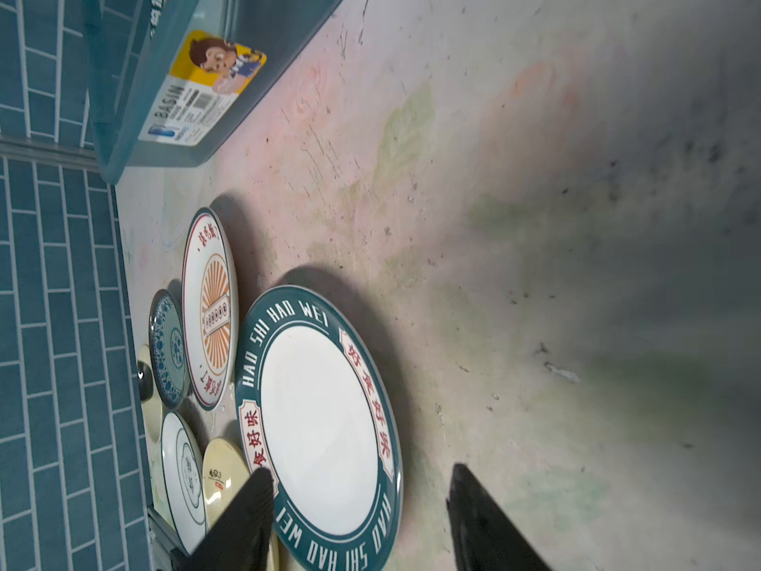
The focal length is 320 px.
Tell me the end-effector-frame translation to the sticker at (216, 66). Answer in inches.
3.3 in left, 4.6 in up, 6.7 in forward

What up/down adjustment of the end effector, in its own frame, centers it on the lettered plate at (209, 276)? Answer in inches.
1.9 in down

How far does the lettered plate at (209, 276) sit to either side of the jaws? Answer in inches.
5.9 in left

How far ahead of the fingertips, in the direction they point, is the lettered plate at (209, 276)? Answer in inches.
9.7 in

